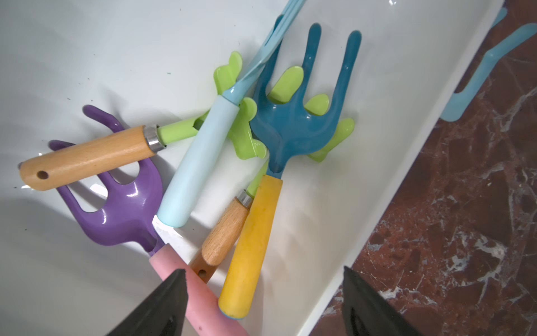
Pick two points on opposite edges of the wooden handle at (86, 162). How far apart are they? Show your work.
Real size ≈ 2.1 cm
Opposite edges: (81, 144), (90, 175)
Apparent size = √((90 - 81)² + (175 - 144)²) = 32 px
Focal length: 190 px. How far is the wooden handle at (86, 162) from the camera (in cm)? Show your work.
Distance from the camera = focal length · real size / apparent size = 190 · 2.1 / 32 = 12.5 cm
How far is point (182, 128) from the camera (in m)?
0.145
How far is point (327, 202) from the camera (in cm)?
15.6
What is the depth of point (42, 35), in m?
0.137
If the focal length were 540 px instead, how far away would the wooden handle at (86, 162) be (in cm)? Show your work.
Distance from the camera = focal length · real size / apparent size = 540 · 2.1 / 32 = 35.4 cm
